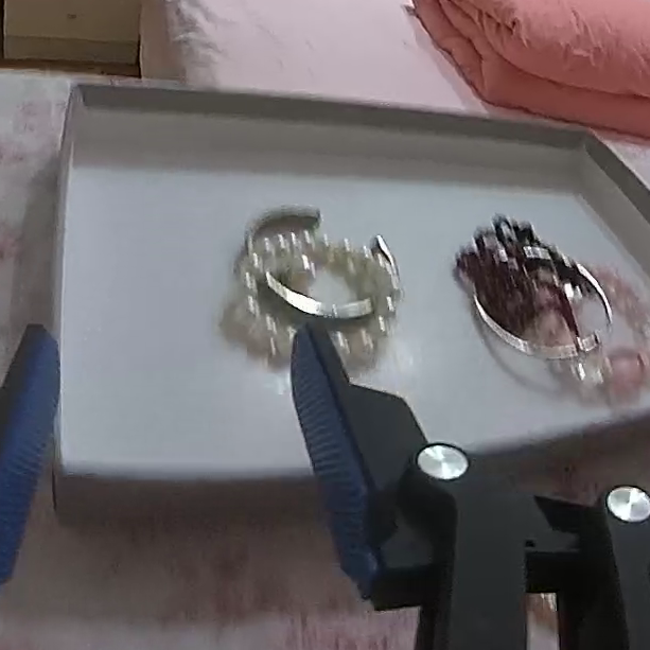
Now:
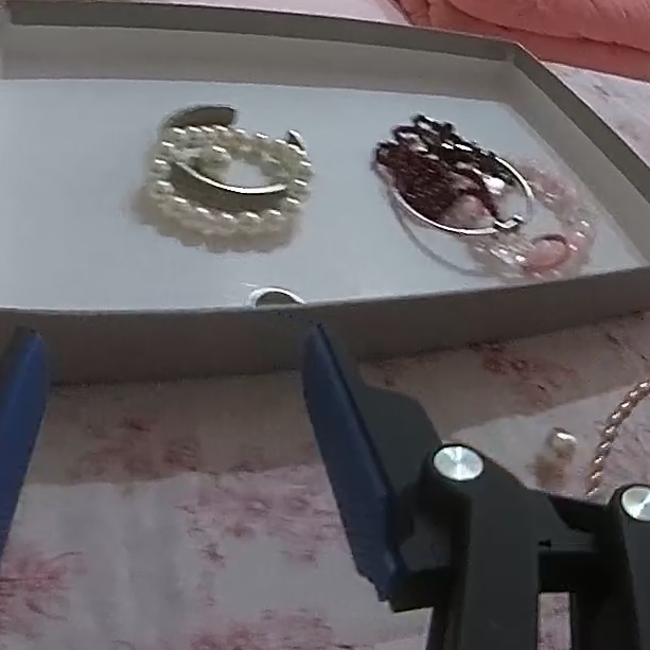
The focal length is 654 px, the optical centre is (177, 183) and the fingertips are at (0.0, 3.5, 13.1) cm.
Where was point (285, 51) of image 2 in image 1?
[365, 143]
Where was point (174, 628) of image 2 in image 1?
out of view
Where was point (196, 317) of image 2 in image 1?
[294, 468]
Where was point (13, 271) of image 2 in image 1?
[100, 412]
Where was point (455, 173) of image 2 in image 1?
[536, 285]
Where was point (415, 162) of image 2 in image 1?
[497, 273]
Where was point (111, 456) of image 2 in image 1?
[204, 597]
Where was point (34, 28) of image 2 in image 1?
[108, 113]
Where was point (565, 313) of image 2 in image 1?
[637, 433]
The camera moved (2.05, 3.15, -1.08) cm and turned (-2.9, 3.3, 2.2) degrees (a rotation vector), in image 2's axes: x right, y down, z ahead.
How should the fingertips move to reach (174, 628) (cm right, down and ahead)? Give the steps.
Match in image 1: out of view, so can't triangulate
Estimated depth ≈ 13.3 cm
Right of the camera ≈ -0.1 cm
Down from the camera ≈ 10.9 cm
From the fingertips = (right, down, depth) − fingertips = (-0.1, 10.9, 13.3) − (0.0, 3.5, 13.1) = (-0.1, 7.4, 0.2) cm
Between the fingers? no
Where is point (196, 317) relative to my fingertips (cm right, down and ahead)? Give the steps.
Match in image 1: (294, 468)
Lens distortion: too large to triangulate
Estimated depth ≈ 17.4 cm
Right of the camera = (x − centre x) × depth / focal length = (196 − 177) × 17.4 / 654 = 0.5 cm
Down from the camera = (y − centre y) × depth / focal length = (317 − 183) × 17.4 / 654 = 3.6 cm
From the fingertips = (right, down, depth) − fingertips = (0.5, 3.6, 17.4) − (0.0, 3.5, 13.1) = (0.5, 0.1, 4.3) cm
Between the fingers? no
